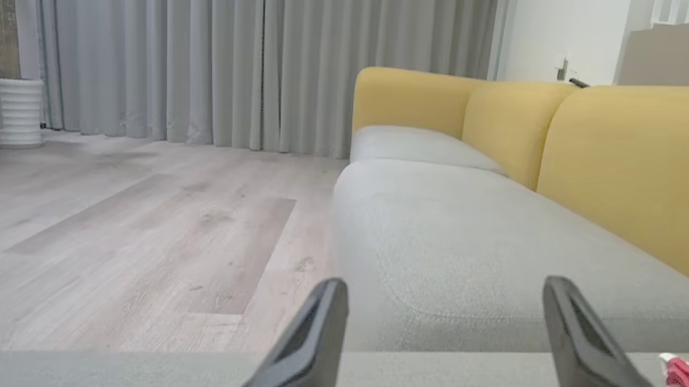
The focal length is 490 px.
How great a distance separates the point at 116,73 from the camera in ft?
11.775

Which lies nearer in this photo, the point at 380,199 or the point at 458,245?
the point at 458,245

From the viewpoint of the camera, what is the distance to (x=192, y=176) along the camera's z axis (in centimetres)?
265.7

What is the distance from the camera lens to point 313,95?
361.5cm

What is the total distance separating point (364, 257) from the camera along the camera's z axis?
0.807 meters

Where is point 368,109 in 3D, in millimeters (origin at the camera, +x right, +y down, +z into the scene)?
(146, -471, 2878)

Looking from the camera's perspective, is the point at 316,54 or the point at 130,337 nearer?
the point at 130,337

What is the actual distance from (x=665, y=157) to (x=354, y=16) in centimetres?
286.9

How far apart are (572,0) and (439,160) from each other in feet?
3.580

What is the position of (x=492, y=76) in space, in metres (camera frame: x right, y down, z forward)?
(1.018, -0.809, 3.386)

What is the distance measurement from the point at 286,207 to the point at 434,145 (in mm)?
696

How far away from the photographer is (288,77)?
3.592 meters

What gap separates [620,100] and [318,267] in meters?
0.992

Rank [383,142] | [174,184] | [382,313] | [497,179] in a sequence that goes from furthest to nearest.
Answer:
[174,184] > [383,142] > [497,179] > [382,313]

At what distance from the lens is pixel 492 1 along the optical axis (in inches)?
136.84

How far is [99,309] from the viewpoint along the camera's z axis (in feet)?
4.057

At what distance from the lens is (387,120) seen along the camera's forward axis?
2.857 m

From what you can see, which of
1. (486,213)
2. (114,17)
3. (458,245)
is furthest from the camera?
(114,17)

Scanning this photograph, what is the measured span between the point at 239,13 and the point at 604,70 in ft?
8.067

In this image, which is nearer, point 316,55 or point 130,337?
point 130,337

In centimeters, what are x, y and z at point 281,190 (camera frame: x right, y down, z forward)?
(-29.8, -0.8, 252.6)

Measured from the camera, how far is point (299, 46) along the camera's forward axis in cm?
355.3

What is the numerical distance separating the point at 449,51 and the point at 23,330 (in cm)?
308.2
